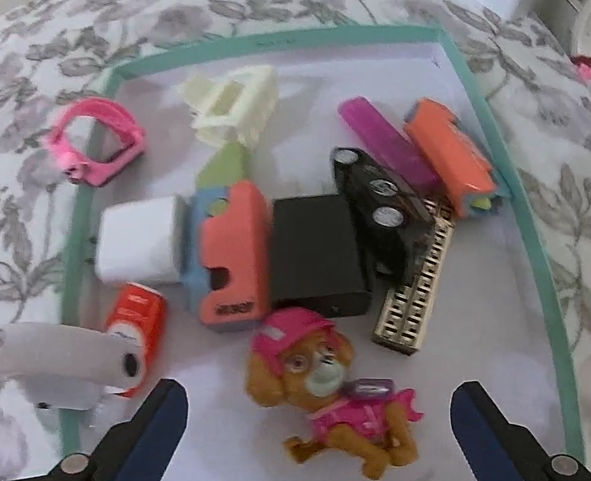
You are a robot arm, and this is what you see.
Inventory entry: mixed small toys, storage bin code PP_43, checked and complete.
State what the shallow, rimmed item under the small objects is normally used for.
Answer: It is a tray, normally used for holding or carrying things.
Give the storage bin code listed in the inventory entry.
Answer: PP_43
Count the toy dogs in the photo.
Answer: There is one toy dog.
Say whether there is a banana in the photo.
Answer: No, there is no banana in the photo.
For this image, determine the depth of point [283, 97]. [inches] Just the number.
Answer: 9.4
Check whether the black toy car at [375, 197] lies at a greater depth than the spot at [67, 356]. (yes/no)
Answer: yes
